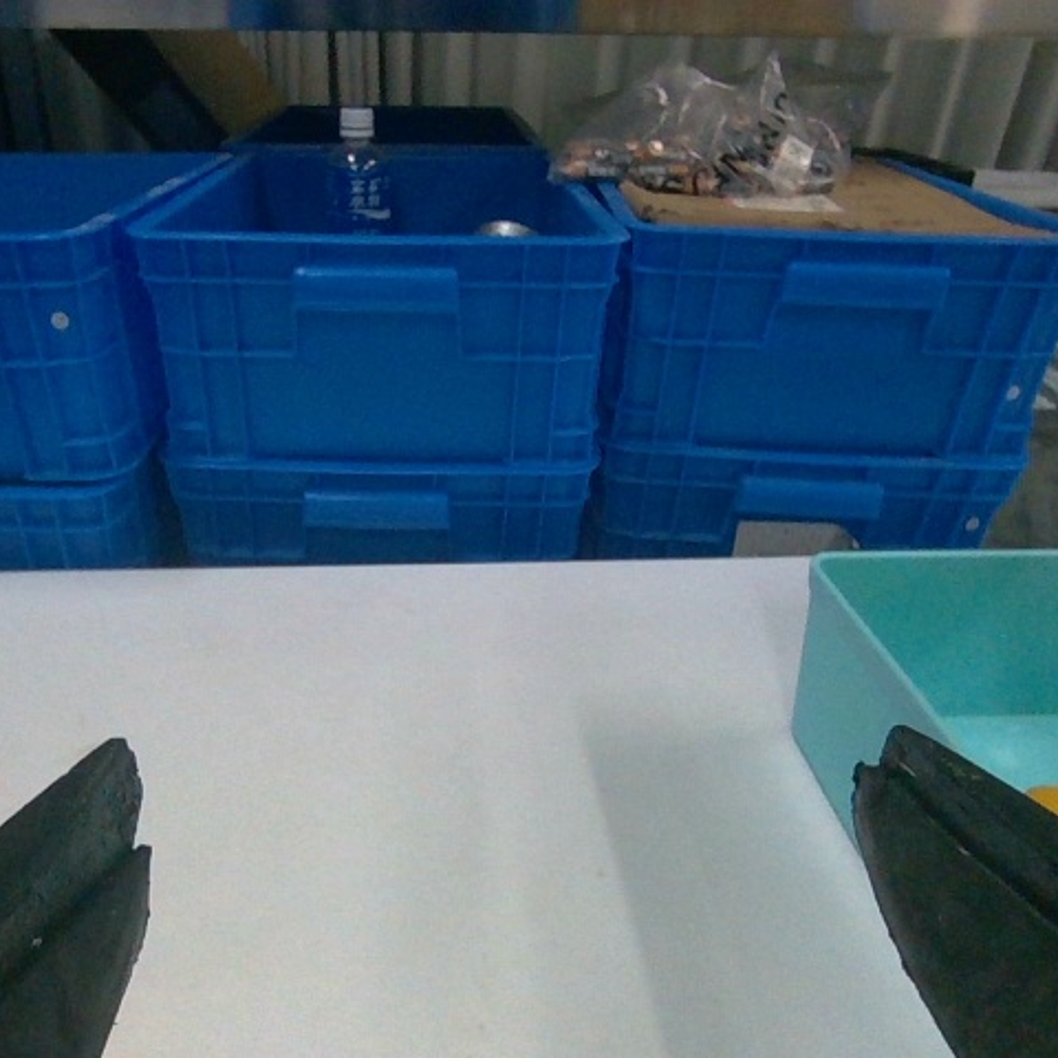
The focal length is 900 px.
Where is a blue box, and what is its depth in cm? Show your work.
Pixel: (247, 512)
Edge pixels: (181, 510), (577, 516)
Span in pixels = √((577 - 181)² + (516 - 510)²) = 396 px
Real span ≈ 29.0 cm
Distance from the camera = focal length · real span / span in pixels = 900 · 29.0 / 396 = 65.9 cm
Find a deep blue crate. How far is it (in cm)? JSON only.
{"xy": [865, 342], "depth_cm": 61.6}
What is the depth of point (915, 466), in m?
0.654
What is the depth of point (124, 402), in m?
0.588
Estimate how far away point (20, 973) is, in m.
0.076
